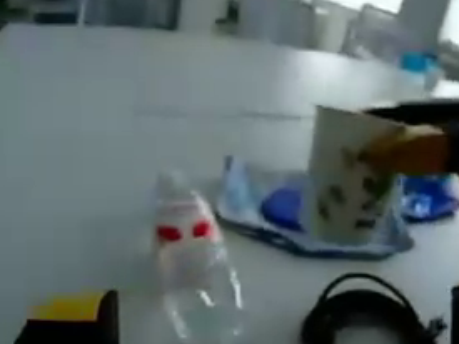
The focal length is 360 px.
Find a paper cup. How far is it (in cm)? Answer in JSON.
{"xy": [349, 197], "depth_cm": 20.7}
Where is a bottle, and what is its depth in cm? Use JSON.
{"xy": [201, 286], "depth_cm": 22.9}
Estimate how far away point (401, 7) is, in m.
2.989
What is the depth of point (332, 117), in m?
0.202
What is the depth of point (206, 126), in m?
0.535
